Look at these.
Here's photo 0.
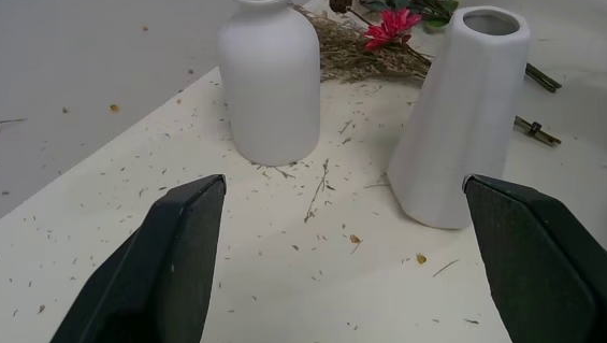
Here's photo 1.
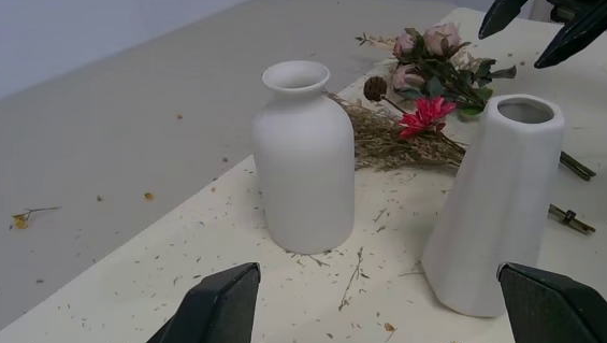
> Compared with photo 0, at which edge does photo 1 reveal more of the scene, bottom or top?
top
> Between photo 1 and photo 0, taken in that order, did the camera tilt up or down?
down
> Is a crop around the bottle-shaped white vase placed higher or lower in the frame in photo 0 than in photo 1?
higher
